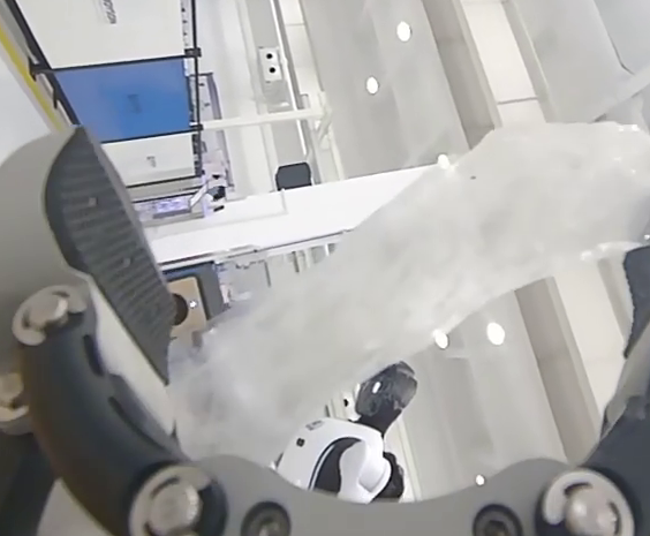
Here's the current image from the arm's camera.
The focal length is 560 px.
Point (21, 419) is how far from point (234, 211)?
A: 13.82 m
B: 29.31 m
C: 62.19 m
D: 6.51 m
D: 6.51 m
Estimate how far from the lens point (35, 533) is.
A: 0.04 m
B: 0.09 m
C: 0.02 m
B: 0.09 m
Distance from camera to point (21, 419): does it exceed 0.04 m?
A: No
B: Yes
B: Yes
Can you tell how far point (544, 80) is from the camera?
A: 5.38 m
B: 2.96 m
A: 5.38 m
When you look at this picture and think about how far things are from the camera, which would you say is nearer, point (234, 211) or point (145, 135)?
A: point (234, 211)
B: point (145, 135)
B: point (145, 135)
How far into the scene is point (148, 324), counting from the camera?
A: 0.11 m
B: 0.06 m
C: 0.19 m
A: 0.11 m
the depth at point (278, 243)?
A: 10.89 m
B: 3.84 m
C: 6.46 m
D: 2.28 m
C: 6.46 m
